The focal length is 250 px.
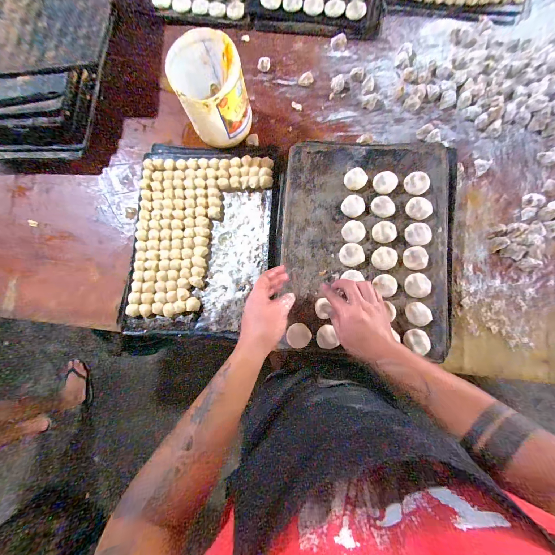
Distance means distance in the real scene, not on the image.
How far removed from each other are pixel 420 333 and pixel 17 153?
101.2 cm

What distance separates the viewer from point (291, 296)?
0.414 meters

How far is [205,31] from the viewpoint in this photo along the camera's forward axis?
1.559 ft

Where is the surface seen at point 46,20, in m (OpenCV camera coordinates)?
(-0.546, -0.606, 0.590)

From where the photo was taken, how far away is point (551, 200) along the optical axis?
1.777 feet

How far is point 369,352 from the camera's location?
0.418 m

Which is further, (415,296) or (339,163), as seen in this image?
(339,163)

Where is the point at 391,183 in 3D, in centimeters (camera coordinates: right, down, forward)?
(23.9, -19.9, 52.6)

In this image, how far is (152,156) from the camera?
0.612 meters

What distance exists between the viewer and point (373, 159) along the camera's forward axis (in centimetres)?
55.0

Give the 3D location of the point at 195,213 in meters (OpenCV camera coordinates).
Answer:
(-0.195, -0.154, 0.597)

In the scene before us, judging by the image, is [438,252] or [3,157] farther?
[3,157]

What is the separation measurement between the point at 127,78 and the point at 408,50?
2.300 ft

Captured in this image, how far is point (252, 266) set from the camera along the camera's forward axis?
0.581m

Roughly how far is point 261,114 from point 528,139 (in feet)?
2.055

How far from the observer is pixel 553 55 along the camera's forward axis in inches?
22.32

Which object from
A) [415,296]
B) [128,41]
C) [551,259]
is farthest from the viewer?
[128,41]

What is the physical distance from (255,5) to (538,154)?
2.557 feet

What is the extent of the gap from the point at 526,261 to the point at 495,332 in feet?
0.539

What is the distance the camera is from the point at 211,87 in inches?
22.74

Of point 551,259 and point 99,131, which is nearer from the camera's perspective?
point 551,259

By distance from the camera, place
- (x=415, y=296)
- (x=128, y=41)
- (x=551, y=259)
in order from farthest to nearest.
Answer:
1. (x=128, y=41)
2. (x=551, y=259)
3. (x=415, y=296)

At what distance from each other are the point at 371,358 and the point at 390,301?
5.70 inches
